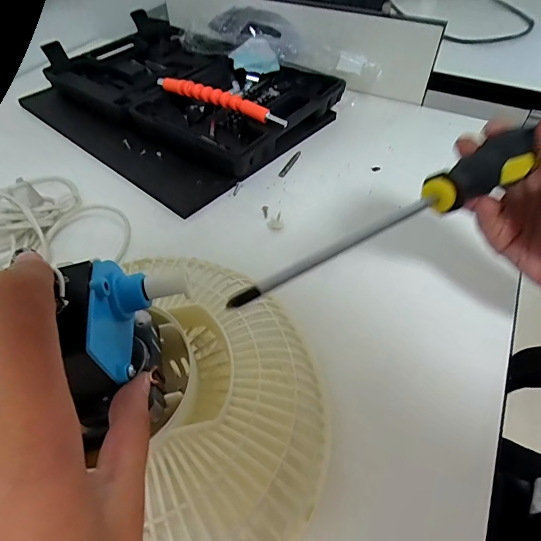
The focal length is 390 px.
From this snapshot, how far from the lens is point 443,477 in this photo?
257 millimetres

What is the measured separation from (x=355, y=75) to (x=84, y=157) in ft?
1.119

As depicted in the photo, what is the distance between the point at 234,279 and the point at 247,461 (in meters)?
0.113

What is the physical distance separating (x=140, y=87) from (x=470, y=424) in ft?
1.711

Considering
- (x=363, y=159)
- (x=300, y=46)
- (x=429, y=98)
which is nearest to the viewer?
(x=363, y=159)

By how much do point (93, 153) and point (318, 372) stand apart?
359mm

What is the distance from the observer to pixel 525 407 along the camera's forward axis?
1.674ft

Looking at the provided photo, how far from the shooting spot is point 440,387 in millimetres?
292

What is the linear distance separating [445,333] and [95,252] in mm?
311

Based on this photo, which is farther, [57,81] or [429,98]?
[429,98]

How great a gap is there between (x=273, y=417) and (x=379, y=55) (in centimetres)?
48.2

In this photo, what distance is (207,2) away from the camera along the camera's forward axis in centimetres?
54.7

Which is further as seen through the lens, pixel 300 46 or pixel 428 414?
pixel 300 46

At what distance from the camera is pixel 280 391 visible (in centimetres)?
20.9

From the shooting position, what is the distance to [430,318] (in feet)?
1.022

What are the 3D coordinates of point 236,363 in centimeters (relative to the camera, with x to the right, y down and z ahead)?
(-1.9, 5.1, 21.3)

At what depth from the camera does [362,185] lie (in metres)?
0.411

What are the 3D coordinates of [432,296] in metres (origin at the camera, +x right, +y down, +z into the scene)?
(0.131, 0.021, 0.315)

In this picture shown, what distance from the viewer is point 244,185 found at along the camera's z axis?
40.1cm

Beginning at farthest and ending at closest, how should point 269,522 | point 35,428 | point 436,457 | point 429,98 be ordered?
point 429,98 → point 436,457 → point 269,522 → point 35,428

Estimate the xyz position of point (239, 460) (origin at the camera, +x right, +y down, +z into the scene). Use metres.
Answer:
(-0.015, 0.091, 0.187)

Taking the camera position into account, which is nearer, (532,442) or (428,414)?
(428,414)

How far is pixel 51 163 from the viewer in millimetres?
439
